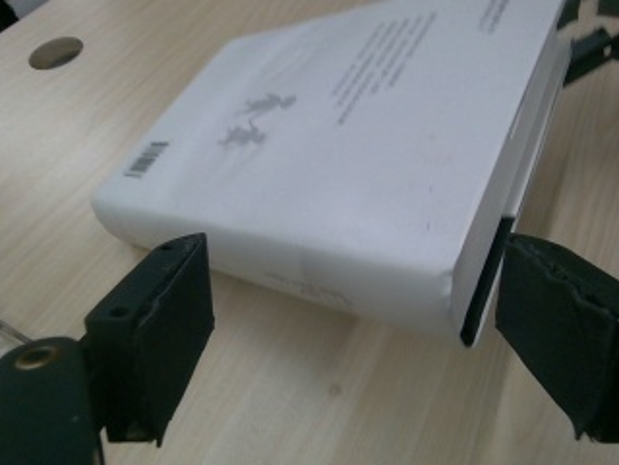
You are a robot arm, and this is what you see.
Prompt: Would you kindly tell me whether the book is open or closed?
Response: The book is closed.

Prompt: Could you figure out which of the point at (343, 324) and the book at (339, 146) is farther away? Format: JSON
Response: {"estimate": "point at (343, 324)"}

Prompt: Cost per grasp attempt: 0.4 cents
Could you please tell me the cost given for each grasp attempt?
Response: 0.4 cents

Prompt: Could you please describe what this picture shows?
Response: A thick white book lies on a light wood-grain surface, with the dark jaws of a gripper in the foreground.

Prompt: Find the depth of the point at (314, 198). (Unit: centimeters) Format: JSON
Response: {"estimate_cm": 16.6}

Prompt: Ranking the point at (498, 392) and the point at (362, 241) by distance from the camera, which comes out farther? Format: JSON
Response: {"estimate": "point at (498, 392)"}

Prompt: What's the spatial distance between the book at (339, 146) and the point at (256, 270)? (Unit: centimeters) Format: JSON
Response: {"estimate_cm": 6.3}

